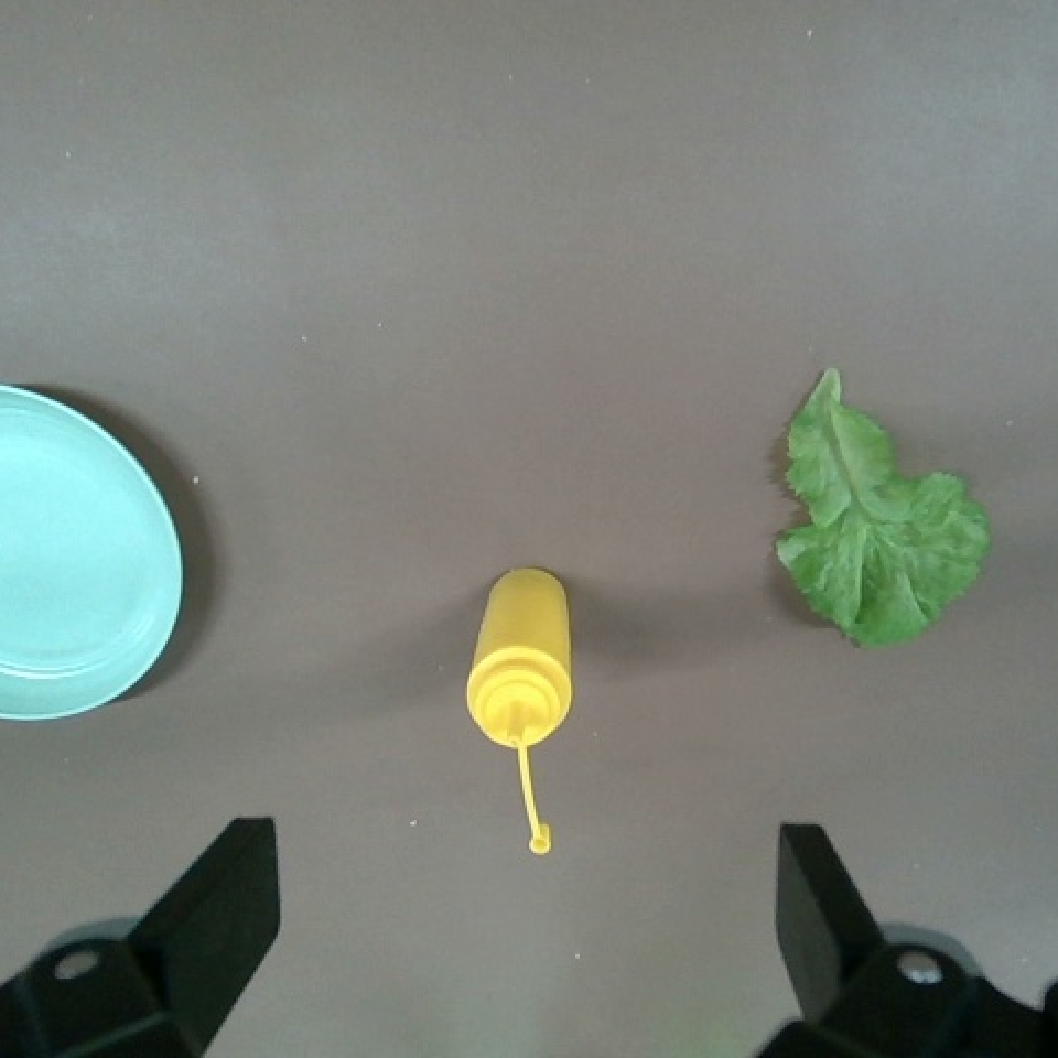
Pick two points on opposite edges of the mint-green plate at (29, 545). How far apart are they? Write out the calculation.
Real size ≈ 19.4 cm
Opposite edges: (31, 393), (31, 719)
Size in pixels = 719 - 393 = 326 px
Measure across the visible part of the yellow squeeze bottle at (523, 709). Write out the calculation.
Real size ≈ 4.5 cm
Opposite edges: (467, 701), (565, 715)
Size in pixels = √((565 - 467)² + (715 - 701)²) = 99 px
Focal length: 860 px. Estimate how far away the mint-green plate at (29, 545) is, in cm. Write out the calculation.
Depth = focal length × real size / size in pixels = 860 × 19.4 / 326 = 51.2 cm
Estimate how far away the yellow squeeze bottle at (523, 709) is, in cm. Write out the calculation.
Depth = focal length × real size / size in pixels = 860 × 4.5 / 99 = 39.1 cm
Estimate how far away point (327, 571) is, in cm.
51.4
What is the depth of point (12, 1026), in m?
0.10
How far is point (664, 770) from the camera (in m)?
0.56
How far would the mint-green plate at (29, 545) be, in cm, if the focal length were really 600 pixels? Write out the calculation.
Depth = focal length × real size / size in pixels = 600 × 19.4 / 326 = 35.7 cm
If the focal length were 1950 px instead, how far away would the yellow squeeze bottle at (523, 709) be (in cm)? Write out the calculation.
Depth = focal length × real size / size in pixels = 1950 × 4.5 / 99 = 88.6 cm
